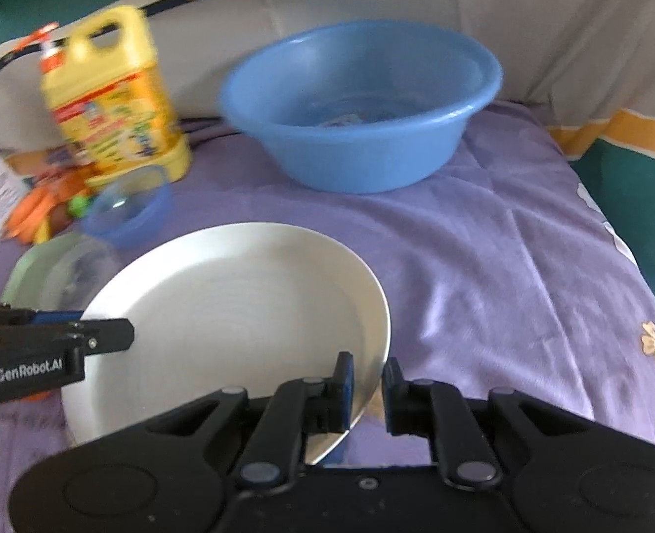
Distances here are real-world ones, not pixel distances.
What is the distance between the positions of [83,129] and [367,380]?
40.8 centimetres

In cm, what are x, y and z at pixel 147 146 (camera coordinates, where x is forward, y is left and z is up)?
(36.0, 20.4, 13.3)

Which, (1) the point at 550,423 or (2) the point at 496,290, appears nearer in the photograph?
(1) the point at 550,423

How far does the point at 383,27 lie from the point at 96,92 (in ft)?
1.075

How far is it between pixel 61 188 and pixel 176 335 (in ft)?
1.511

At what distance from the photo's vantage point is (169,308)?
0.191m

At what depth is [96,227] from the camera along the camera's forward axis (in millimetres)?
326

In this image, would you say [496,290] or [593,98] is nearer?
[496,290]

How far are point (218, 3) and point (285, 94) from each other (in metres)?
0.174

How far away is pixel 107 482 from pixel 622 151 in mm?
511

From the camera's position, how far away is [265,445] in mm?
64

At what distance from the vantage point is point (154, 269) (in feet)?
0.657

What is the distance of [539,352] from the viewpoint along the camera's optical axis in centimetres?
19.1

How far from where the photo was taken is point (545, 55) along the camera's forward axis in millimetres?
332

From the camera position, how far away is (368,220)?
29.2 centimetres

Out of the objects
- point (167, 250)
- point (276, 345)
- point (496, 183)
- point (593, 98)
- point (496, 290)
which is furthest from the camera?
point (593, 98)

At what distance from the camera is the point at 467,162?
1.053 feet

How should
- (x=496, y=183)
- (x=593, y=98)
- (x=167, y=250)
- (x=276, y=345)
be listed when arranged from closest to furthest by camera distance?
1. (x=276, y=345)
2. (x=167, y=250)
3. (x=496, y=183)
4. (x=593, y=98)

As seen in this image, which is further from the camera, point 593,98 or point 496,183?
point 593,98

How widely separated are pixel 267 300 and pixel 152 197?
0.883 ft

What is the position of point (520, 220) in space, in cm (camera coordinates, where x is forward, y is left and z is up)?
(26.2, -15.3, 3.8)

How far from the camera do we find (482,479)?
0.049m

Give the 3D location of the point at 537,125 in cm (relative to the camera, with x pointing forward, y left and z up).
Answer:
(35.0, -23.7, 16.5)
